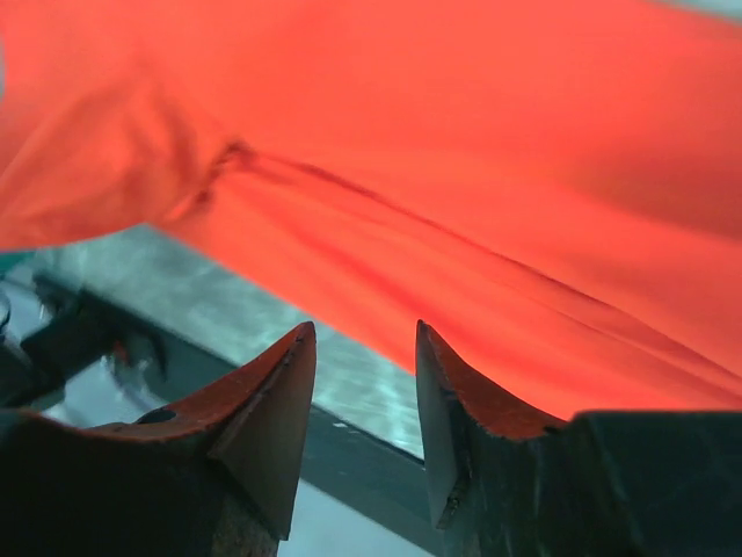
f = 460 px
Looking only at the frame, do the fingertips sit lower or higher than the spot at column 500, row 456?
In the frame, the fingertips appear higher than the spot at column 500, row 456.
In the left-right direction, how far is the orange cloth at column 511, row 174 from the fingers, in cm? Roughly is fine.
My estimate is 6 cm to the right.
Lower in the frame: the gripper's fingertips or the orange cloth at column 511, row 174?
The gripper's fingertips are lower in the frame.
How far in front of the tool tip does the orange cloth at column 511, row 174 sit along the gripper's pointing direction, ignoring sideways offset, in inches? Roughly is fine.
3 in in the pointing direction.
